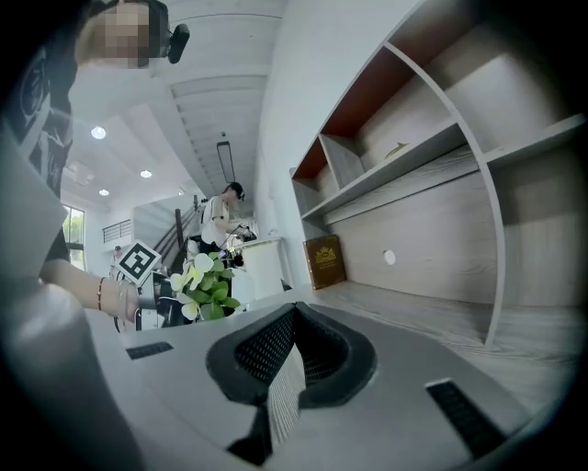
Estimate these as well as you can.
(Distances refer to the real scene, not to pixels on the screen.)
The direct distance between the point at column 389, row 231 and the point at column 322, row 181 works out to 40.1 cm.
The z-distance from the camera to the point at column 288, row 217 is 127.4 cm.
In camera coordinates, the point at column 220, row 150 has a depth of 172.2 cm.
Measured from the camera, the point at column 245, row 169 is 288.6 cm away.
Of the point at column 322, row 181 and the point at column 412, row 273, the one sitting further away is the point at column 322, row 181.
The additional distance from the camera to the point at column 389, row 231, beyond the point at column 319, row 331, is 29.8 cm.
